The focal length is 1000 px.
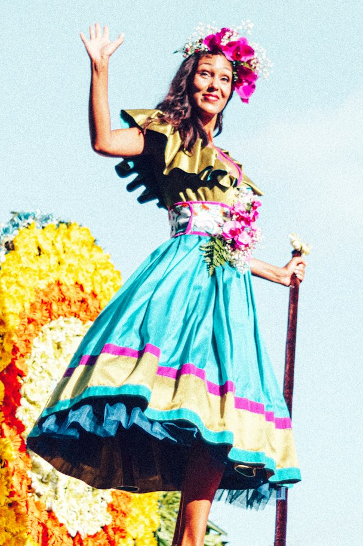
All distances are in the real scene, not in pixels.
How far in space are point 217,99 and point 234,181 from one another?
1.54 feet

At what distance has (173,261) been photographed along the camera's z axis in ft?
16.8

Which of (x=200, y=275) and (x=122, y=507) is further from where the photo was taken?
(x=122, y=507)

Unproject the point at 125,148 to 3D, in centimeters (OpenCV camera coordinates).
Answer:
(-29, -65, 520)

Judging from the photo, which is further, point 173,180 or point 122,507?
point 122,507

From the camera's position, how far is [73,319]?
6707 mm

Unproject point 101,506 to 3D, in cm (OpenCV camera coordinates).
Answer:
(-52, 152, 659)

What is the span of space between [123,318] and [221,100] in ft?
5.04

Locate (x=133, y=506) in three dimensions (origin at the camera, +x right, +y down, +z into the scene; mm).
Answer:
(-321, 1557, 6767)

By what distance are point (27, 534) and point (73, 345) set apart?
1.25 meters

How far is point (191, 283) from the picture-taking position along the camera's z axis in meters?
5.02

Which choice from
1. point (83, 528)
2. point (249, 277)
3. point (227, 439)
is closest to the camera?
point (227, 439)

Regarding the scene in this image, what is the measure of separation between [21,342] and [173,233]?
4.69 feet

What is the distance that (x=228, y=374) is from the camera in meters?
4.66

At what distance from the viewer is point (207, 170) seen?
5366mm

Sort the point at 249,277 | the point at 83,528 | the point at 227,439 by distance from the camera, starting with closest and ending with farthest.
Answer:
the point at 227,439
the point at 249,277
the point at 83,528

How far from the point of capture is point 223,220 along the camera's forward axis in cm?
533

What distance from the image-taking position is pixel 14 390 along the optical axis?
618 centimetres

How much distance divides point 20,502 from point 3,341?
958mm

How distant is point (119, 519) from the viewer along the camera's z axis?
21.9 feet

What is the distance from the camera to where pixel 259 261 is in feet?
18.6

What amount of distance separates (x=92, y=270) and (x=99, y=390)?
2.51 metres

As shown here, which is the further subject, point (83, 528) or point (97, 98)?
point (83, 528)
